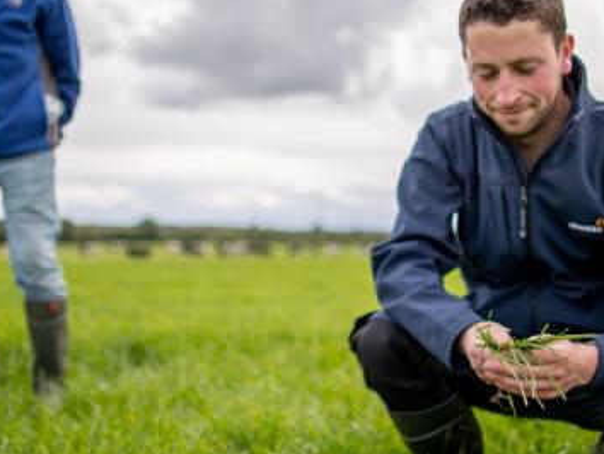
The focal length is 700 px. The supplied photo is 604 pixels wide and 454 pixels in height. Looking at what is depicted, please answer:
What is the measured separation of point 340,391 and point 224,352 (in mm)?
1563

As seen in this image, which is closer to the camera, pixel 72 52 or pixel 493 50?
pixel 493 50

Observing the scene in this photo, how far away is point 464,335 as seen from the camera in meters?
2.11

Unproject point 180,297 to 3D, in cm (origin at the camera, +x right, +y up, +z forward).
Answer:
(-208, -120, 1187)

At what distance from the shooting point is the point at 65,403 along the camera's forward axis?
3818 mm

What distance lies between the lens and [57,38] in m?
4.24

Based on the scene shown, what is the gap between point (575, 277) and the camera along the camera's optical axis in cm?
247

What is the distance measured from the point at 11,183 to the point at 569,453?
3.23 m

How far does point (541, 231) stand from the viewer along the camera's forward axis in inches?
95.3

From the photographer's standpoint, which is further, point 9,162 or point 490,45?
point 9,162

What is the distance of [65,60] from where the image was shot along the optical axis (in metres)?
4.28

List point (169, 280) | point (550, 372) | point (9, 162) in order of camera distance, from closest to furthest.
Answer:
1. point (550, 372)
2. point (9, 162)
3. point (169, 280)

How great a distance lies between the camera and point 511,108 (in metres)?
2.24

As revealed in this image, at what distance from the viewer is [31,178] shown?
13.2 ft

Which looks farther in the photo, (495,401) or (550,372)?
(495,401)

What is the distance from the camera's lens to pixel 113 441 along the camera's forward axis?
3.00 meters

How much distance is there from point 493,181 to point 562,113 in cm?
34

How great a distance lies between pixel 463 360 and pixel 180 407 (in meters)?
1.86

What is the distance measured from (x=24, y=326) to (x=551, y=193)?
522 centimetres

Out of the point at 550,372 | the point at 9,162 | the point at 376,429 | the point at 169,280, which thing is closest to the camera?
the point at 550,372

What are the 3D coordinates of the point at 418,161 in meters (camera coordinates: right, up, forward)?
(0.43, 0.24, 2.57)

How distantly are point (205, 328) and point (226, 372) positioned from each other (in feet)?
6.54

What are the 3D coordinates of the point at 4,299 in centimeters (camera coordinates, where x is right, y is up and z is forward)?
(-509, -124, 1193)
